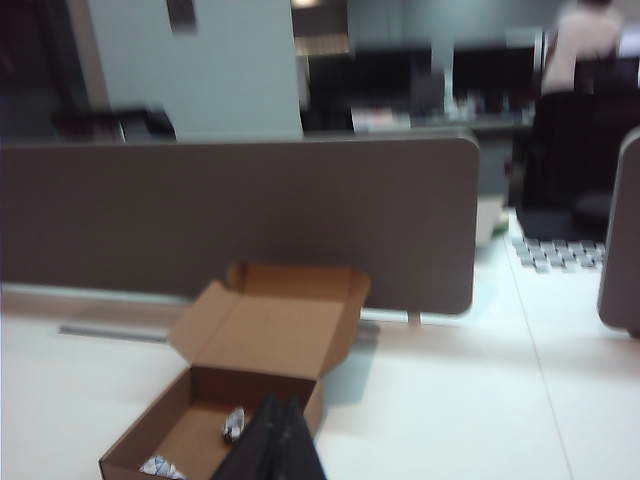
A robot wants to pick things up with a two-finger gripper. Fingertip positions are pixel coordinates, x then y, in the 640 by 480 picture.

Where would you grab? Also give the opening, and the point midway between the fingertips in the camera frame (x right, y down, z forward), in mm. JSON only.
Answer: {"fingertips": [[211, 428], [258, 429]], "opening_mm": 65, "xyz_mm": [-124, 259, 620]}

